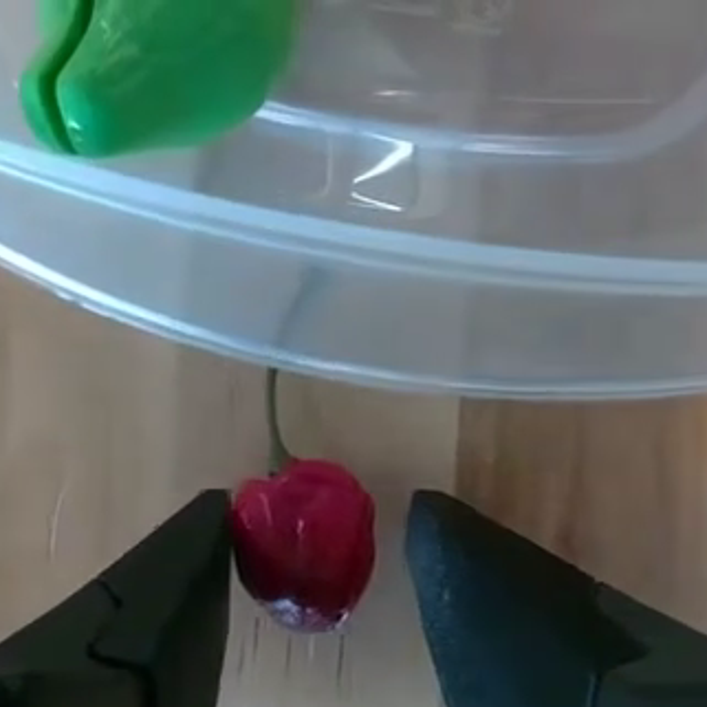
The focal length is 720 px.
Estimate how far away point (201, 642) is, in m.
0.081
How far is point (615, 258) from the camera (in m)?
0.105
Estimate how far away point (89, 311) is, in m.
0.109
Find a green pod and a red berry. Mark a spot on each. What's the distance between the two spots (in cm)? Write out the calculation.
Green pod: at (155, 69), depth ≈ 7.2 cm
Red berry: at (300, 516), depth ≈ 9.5 cm
Offset across the image ≈ 5.1 cm
Depth offset = 9.5 − 7.2 = 2.3 cm
Straight-line distance = √(offset across the image² + depth offset²) = √(5.1² + 2.3²) = 5.6 cm
